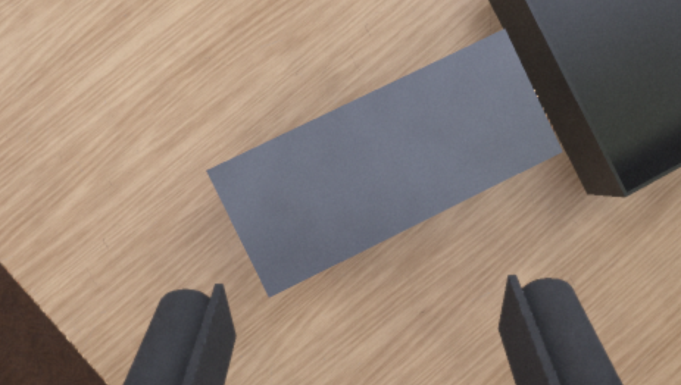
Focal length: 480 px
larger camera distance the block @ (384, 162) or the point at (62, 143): The point at (62, 143).
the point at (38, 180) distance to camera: 27.4 centimetres.
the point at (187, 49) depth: 27.3 centimetres.
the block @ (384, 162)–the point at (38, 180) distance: 19.5 centimetres.
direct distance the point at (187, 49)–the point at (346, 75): 9.0 centimetres.
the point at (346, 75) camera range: 27.6 centimetres.
